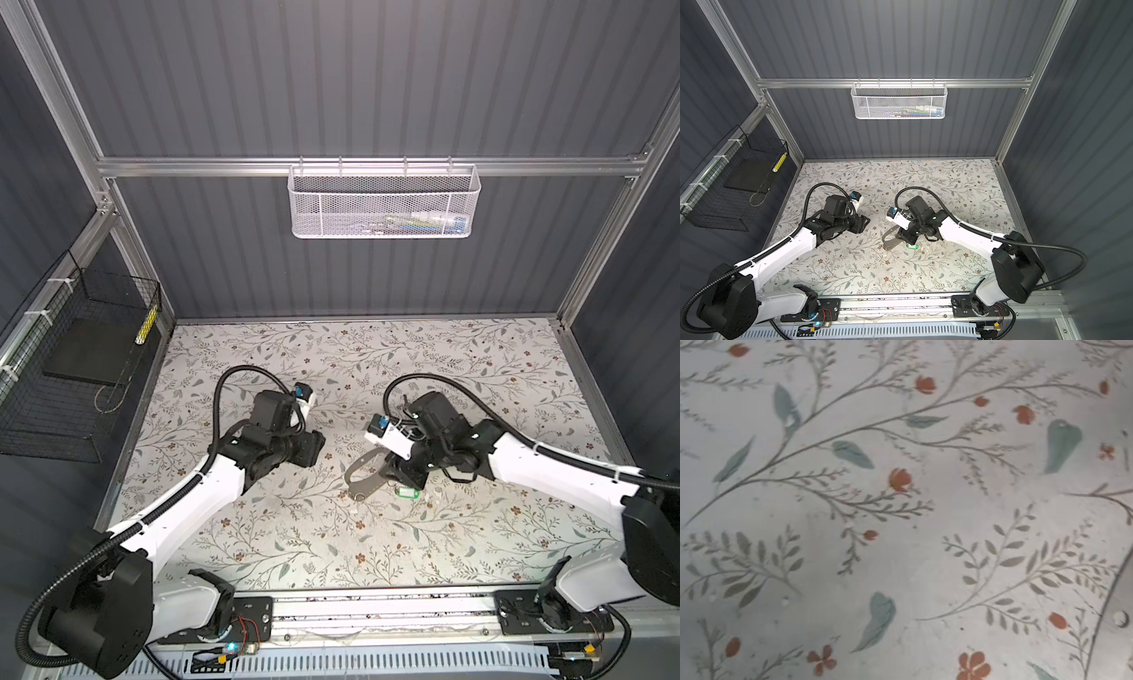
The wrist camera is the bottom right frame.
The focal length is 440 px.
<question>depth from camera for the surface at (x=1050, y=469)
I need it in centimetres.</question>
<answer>about 23.1 centimetres</answer>
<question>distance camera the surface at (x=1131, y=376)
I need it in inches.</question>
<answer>about 9.9 inches</answer>
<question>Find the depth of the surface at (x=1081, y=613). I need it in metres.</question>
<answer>about 0.209 metres</answer>
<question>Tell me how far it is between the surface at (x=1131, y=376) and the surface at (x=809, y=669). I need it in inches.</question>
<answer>about 9.0 inches</answer>
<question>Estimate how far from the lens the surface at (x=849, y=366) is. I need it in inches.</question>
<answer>about 9.6 inches</answer>
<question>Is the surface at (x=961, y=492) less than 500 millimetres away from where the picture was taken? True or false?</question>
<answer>true</answer>
